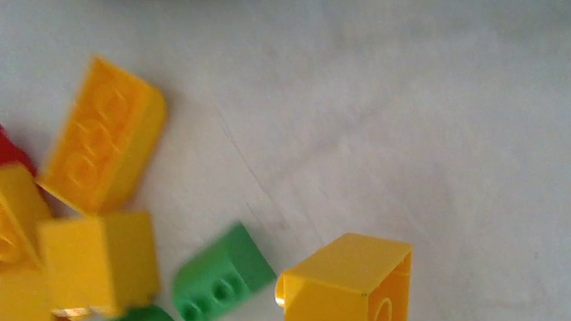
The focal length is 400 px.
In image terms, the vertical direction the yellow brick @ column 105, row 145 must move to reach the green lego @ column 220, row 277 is down.
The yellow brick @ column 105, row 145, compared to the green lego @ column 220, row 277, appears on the left side in the image.
